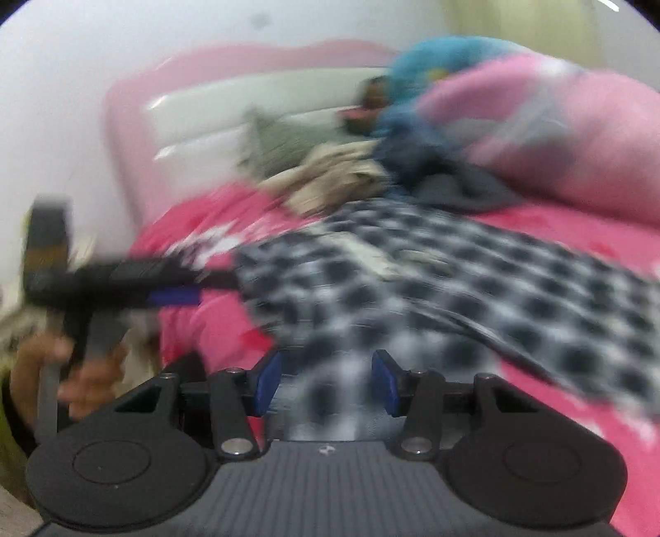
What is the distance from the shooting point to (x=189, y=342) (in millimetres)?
355

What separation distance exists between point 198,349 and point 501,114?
0.670m

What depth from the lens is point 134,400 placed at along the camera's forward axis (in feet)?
0.225

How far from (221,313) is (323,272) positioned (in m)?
0.134

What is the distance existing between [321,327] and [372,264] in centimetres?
12.4

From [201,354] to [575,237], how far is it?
0.582 meters

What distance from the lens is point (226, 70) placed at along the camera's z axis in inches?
33.98

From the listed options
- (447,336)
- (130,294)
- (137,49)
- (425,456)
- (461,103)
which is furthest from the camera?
(137,49)

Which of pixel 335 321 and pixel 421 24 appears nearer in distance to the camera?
pixel 335 321

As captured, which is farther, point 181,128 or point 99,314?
point 181,128

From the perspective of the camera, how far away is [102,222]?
0.811m

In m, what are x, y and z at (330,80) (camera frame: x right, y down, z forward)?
(0.010, -0.834, 1.080)

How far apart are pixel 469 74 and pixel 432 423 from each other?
0.713 meters

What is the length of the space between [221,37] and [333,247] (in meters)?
1.001

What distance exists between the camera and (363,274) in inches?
14.53

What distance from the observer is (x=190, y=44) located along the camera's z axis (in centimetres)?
75.8

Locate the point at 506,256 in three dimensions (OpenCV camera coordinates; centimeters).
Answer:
(24.3, -3.7, 37.1)

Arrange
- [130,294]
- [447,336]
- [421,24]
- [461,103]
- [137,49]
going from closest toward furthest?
1. [130,294]
2. [447,336]
3. [461,103]
4. [137,49]
5. [421,24]

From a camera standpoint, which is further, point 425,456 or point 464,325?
point 464,325

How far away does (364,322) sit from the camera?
0.958 feet

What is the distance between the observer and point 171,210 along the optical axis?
0.861 m

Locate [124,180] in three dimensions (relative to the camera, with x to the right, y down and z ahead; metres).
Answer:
(-0.667, -0.337, 0.811)

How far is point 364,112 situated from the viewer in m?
1.149
